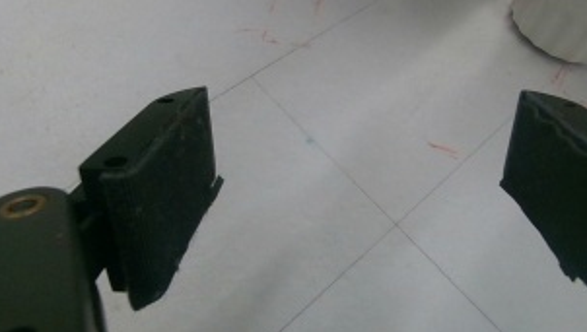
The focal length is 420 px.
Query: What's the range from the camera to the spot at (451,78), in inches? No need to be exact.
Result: 8
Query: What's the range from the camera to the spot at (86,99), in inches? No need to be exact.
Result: 7
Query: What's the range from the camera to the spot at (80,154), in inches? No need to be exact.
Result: 7
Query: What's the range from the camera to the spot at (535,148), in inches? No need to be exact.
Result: 3
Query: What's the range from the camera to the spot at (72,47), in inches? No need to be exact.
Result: 8
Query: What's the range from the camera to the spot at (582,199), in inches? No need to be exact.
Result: 3
